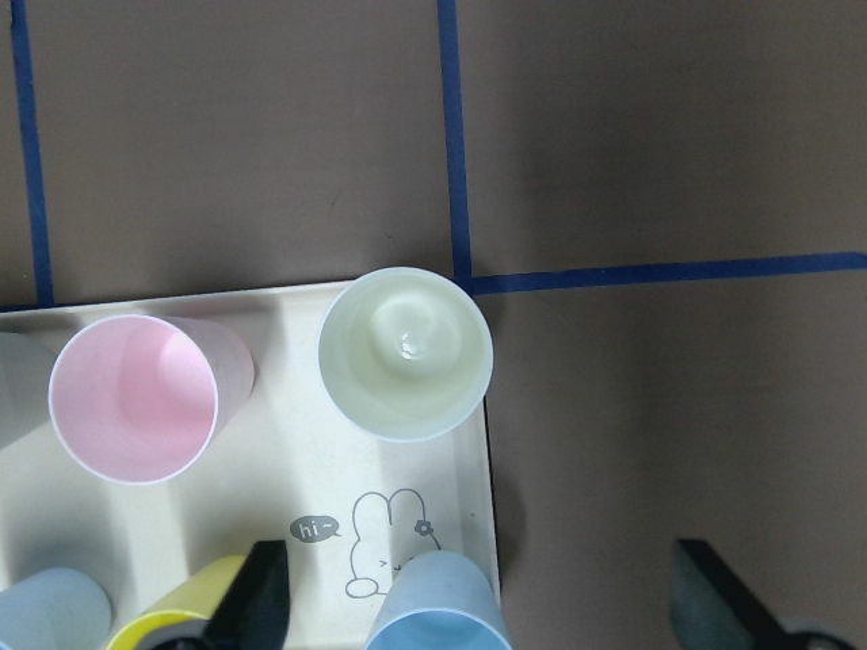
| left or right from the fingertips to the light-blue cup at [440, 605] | Left |
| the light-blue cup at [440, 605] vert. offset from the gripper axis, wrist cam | Down 7.7 centimetres |
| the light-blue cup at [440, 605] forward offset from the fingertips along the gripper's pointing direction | 10.9 centimetres |
